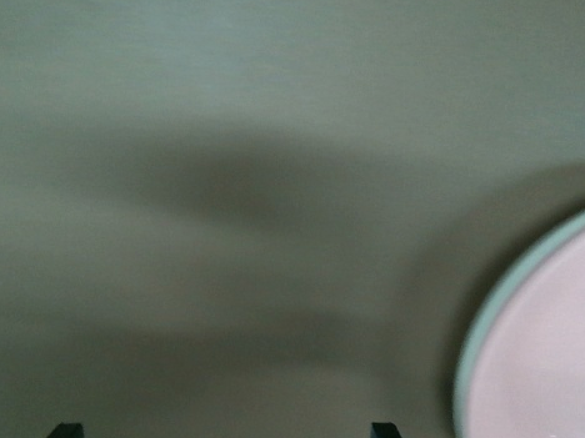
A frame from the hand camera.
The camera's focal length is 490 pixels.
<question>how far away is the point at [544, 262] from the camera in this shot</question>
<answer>About 0.229 metres</answer>
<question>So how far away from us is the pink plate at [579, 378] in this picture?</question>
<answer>About 0.258 metres</answer>
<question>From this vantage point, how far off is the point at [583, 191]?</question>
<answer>About 0.243 metres</answer>
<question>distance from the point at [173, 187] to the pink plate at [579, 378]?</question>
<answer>About 0.230 metres</answer>
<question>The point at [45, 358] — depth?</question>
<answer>About 0.227 metres</answer>
